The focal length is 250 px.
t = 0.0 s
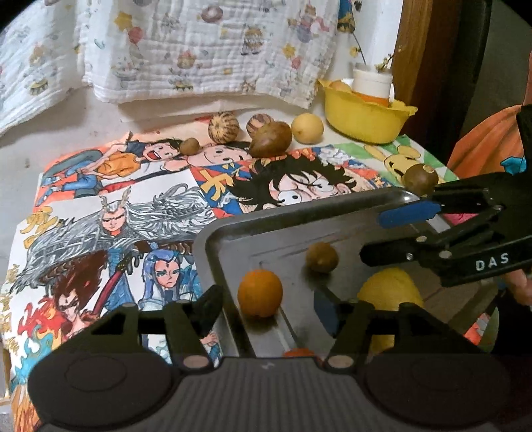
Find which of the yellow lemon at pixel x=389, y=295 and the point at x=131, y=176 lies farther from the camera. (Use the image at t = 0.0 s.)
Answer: the point at x=131, y=176
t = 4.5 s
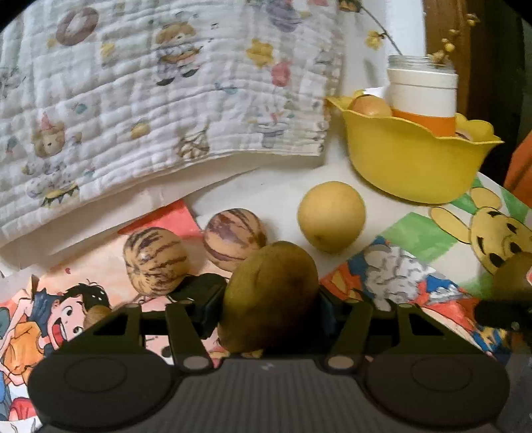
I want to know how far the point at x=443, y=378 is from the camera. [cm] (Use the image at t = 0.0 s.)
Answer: 4.2 cm
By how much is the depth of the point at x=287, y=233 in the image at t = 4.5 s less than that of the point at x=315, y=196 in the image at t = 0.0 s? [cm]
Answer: 7.2 cm
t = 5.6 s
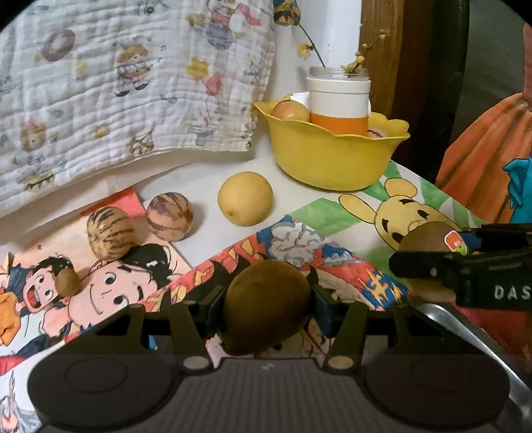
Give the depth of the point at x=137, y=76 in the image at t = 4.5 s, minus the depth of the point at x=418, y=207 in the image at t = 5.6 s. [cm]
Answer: -16.6 cm
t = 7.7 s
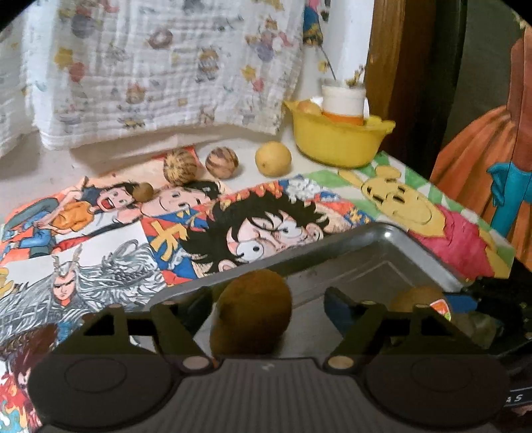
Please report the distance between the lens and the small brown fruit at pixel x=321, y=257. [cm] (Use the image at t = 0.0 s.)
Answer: 20.4 cm
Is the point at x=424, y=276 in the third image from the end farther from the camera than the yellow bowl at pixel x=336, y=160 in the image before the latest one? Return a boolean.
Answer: false
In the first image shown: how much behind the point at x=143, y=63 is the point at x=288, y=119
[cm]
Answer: 25.2 cm
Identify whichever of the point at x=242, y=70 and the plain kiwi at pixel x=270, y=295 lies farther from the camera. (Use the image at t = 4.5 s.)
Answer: the point at x=242, y=70
